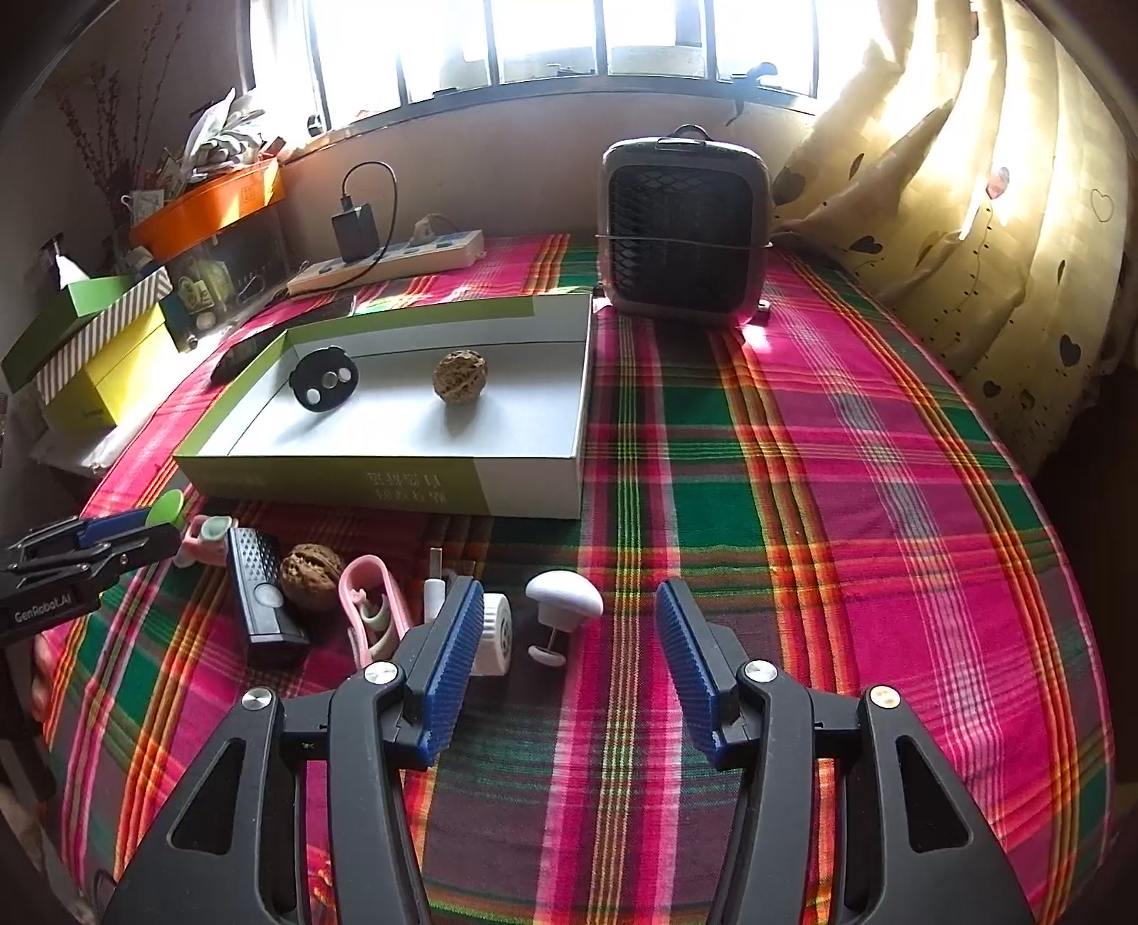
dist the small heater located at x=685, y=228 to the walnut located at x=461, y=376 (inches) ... 6.7
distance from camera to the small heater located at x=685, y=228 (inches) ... 9.4
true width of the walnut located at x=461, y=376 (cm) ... 2.9
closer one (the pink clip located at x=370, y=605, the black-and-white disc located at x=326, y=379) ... pink clip
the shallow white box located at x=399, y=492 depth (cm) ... 17.4
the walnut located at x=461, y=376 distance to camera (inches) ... 8.8
